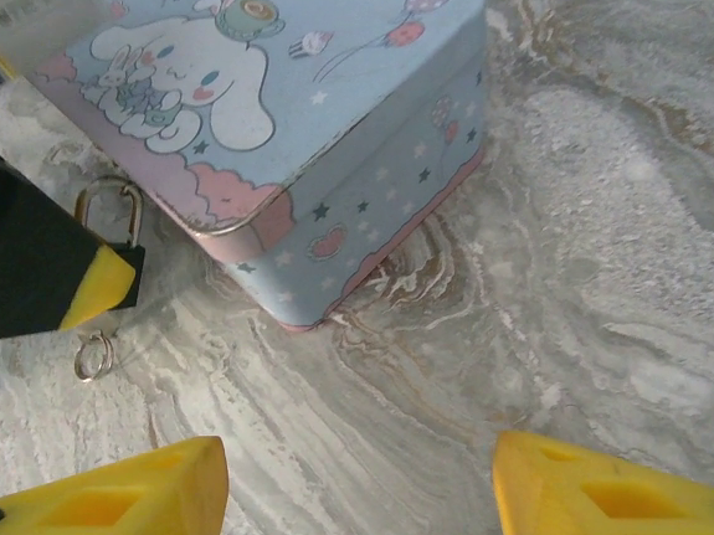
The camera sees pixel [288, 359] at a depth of 19 centimeters.
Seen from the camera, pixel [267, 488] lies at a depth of 17 centimeters.
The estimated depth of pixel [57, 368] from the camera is 22 centimeters.
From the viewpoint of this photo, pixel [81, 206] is 25 centimeters away.
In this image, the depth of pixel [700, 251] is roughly 18 centimeters.
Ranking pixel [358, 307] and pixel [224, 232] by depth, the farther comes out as pixel [358, 307].
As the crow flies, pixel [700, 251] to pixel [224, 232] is 17 centimeters.
